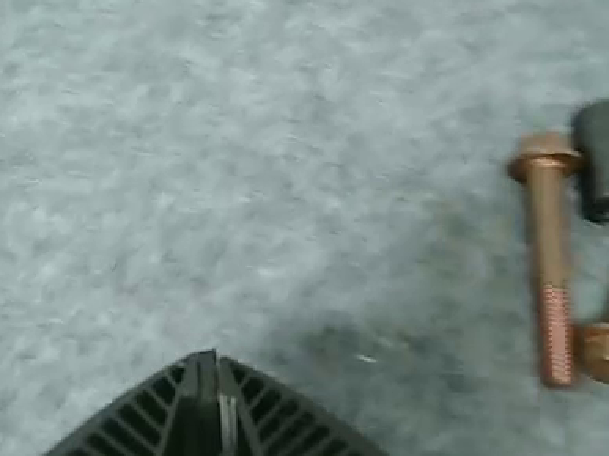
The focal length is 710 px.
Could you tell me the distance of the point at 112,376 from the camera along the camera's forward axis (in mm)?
195

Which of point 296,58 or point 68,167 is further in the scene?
point 296,58

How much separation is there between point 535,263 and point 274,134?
0.089m

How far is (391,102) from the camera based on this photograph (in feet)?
0.783

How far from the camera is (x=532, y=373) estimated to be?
19.9 cm

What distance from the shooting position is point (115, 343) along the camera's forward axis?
0.199 m

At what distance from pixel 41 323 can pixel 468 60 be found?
0.163 m

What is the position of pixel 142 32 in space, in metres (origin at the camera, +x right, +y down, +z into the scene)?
(-0.057, -0.069, 0.251)

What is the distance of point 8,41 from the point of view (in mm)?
248

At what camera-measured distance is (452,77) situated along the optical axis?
0.244 meters

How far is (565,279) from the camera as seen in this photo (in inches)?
7.89

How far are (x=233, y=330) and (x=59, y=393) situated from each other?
0.052 meters

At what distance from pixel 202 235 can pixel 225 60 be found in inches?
2.65

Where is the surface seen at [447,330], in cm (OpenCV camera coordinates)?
(4.1, 2.9, 20.4)

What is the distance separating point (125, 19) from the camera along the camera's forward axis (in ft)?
0.832

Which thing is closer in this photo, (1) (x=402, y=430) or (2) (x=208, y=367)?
(2) (x=208, y=367)

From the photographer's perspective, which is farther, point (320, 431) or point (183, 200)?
point (183, 200)
